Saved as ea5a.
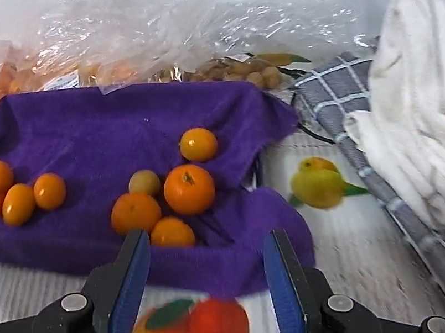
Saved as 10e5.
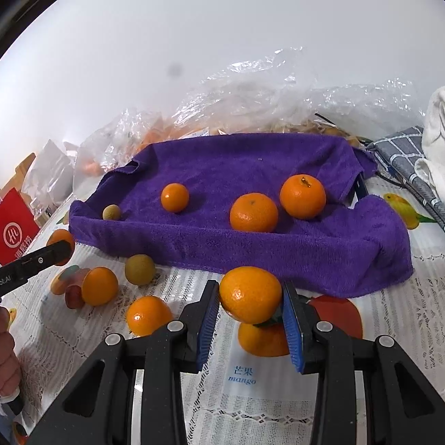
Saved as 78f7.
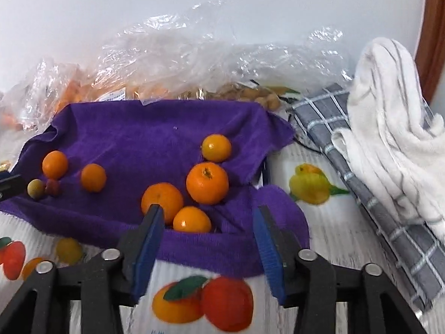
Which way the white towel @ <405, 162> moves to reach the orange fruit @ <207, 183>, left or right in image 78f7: left.
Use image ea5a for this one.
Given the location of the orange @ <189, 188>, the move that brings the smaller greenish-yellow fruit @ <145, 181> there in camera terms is 0.04 metres right, 0.00 metres down and 0.03 metres back.
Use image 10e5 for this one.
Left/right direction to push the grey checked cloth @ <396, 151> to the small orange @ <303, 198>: left.
